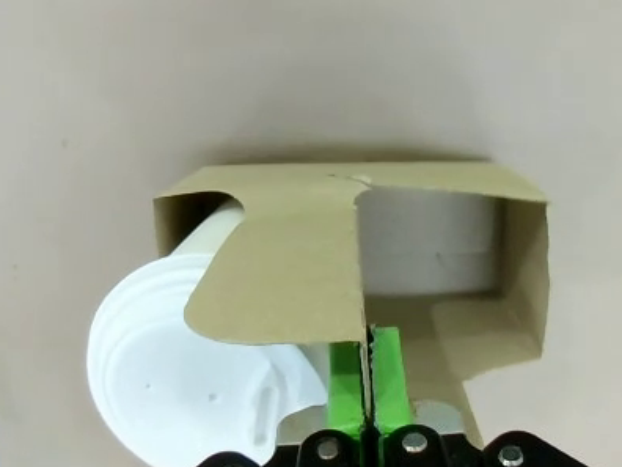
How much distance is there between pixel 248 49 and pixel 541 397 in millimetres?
305

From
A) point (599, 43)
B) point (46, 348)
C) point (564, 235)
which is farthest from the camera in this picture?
point (46, 348)

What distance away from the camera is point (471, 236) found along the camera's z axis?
0.34 m

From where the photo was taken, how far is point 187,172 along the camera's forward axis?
345 millimetres

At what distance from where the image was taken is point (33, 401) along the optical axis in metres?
0.40

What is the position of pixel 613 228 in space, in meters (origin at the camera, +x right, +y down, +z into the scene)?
(0.199, -0.003, 0.340)

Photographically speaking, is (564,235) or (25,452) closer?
(564,235)

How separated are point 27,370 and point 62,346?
4.2 cm

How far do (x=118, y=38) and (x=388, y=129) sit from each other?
176 millimetres

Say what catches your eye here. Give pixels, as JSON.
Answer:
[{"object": "cup", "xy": [170, 367]}]

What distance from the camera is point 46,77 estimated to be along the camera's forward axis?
334mm

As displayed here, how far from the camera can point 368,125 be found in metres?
0.33

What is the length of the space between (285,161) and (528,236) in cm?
15.1

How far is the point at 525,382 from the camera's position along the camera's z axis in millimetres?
370

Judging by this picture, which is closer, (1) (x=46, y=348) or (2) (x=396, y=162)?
(2) (x=396, y=162)

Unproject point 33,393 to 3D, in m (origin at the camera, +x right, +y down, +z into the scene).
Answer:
(-0.214, 0.123, 0.393)

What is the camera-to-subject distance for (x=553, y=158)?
1.085ft

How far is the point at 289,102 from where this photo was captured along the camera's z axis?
1.089 feet
